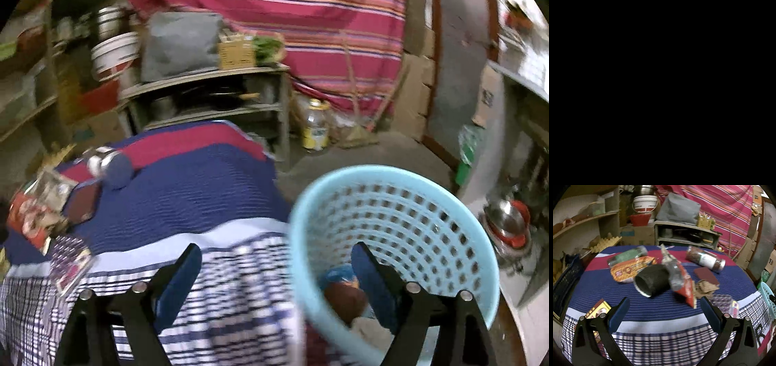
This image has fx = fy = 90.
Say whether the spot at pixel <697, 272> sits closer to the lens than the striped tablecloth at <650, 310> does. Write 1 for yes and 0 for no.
0
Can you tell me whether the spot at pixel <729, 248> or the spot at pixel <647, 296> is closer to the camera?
spot at pixel <647, 296>
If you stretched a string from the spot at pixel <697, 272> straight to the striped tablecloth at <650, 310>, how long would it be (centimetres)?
17.8
